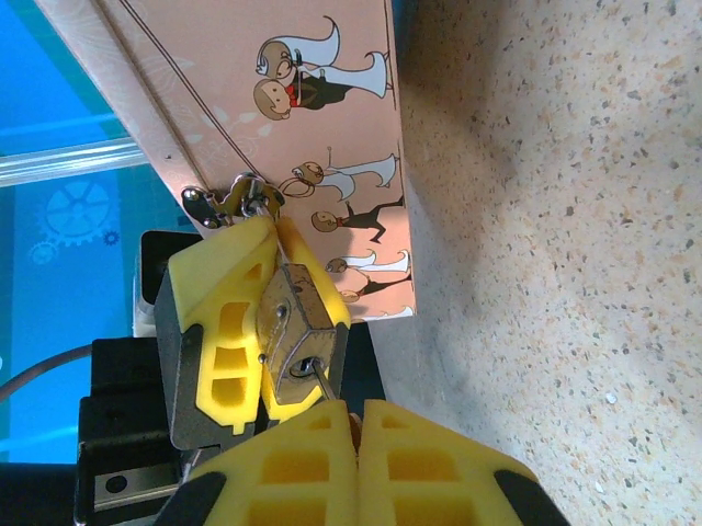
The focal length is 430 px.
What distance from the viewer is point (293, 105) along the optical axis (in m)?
0.128

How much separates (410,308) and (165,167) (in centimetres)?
13.3

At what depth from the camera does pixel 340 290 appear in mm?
204

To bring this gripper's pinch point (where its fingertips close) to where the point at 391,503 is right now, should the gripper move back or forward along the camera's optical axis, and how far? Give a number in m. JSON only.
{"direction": "back", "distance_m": 0.037}

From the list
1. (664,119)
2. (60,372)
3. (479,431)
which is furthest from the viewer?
(60,372)

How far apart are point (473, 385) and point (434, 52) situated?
0.630ft

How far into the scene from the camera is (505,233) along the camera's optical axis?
18.7cm

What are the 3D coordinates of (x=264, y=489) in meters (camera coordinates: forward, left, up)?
(0.060, 0.012, -0.031)

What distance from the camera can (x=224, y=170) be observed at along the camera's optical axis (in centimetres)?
14.5

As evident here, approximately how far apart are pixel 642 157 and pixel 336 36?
85mm

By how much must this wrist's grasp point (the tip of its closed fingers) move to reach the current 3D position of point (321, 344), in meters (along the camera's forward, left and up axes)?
(0.013, 0.009, 0.016)

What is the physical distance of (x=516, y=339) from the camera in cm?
19.7

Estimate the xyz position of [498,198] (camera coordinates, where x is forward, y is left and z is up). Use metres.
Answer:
(0.187, -0.064, 0.030)

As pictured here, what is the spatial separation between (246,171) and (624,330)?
129 mm

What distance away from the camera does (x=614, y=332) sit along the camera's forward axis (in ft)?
0.429

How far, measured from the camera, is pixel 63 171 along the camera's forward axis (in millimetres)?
823

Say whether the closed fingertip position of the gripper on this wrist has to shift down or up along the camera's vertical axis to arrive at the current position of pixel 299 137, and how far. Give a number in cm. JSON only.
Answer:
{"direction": "up", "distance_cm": 7.6}

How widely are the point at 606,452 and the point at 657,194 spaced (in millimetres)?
92

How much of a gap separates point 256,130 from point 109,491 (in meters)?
0.122

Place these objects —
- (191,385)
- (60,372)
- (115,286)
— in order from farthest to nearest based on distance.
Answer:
1. (115,286)
2. (60,372)
3. (191,385)

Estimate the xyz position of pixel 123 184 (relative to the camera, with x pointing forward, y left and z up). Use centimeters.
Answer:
(83.3, 44.8, 16.2)

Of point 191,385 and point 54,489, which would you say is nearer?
point 191,385

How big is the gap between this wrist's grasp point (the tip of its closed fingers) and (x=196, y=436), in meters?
0.060

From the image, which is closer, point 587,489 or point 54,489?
point 587,489

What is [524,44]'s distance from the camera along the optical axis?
0.483 ft

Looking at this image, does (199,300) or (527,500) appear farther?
(199,300)

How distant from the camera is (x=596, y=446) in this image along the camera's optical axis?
15.2cm
